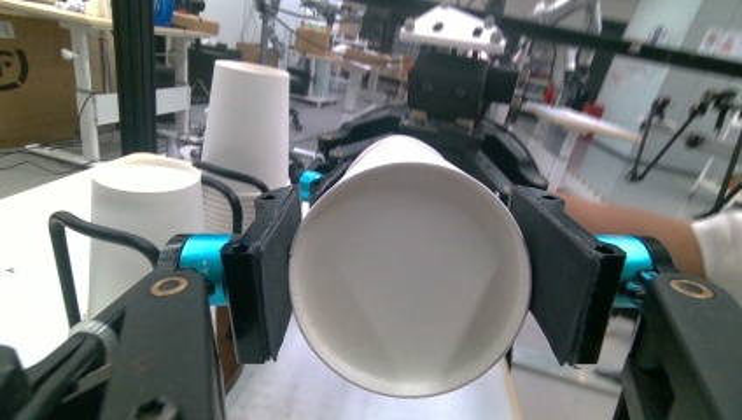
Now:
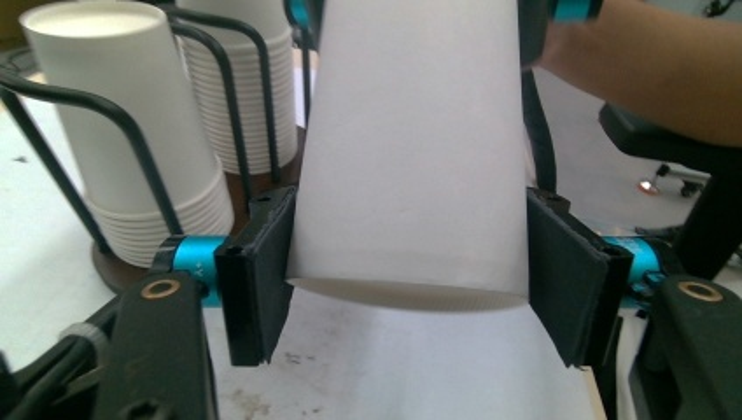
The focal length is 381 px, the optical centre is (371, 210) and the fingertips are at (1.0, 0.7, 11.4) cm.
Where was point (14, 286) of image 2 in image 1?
out of view
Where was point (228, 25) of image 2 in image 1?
[244, 179]
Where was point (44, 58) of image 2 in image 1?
[96, 202]
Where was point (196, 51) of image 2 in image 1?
[212, 195]
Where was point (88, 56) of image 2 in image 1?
[133, 204]
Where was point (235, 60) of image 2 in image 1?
[244, 204]
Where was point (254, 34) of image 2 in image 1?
[264, 187]
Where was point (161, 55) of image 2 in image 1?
[191, 205]
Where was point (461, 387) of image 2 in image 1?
out of view
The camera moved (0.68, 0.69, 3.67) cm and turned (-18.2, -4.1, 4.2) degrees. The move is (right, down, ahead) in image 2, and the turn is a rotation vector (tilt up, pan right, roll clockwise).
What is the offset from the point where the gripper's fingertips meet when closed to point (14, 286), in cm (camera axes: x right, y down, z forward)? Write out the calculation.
Same point in image 1: out of view, so can't triangulate
Depth by eye ≈ 22.5 cm
Right of the camera = (x - centre x) * depth / focal length = (14 - 371) * 22.5 / 381 = -21.1 cm
Down from the camera = (y - centre y) * depth / focal length = (286 - 210) * 22.5 / 381 = 4.5 cm
Offset = (right, down, depth) - fingertips = (-21.1, 4.5, 22.5) - (1.0, 0.7, 11.4) = (-22.1, 3.8, 11.1) cm
Between the fingers? no
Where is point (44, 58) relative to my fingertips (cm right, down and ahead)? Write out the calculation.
Same point in image 1: (96, 202)
Lens distortion: small
With the camera's turn undone = (96, 202) rotated by (18.2, 4.1, -4.2) degrees = (119, 99)
Shift in x = 119 - 44 = 75 px
Pixels from centre = 119 - 371 = -252 px
Depth = (focal length * move right - pixels from centre * move ahead) / shift = (381 * 0.68 - (-252) * 3.67) / 75 = (259.08 - (-924.84)) / 75 = 1183.92 / 75 = 15.8 cm
Right of the camera = (x - centre x) * depth / focal length = (44 - 371) * 15.8 / 381 = -13.6 cm
Down from the camera = (y - centre y) * depth / focal length = (58 - 210) * 15.8 / 381 = -6.3 cm
Offset = (right, down, depth) - fingertips = (-13.6, -6.3, 15.8) - (1.0, 0.7, 11.4) = (-14.6, -7.0, 4.4) cm
Between the fingers? no
